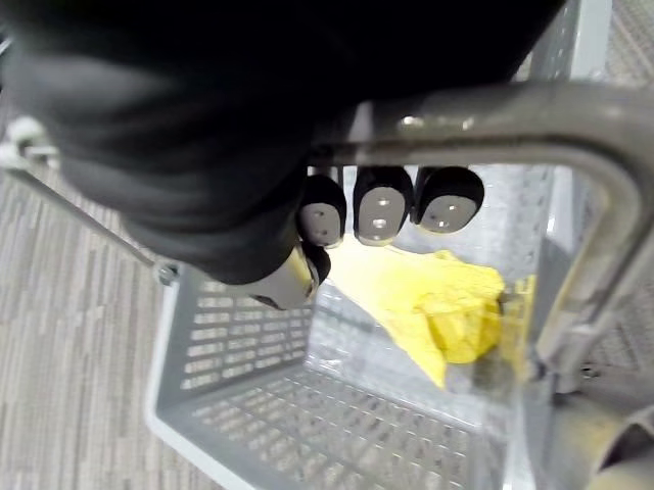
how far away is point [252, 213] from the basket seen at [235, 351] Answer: 28.4 cm
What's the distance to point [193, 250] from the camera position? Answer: 6.6 cm
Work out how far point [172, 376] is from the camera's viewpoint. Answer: 27.3 cm
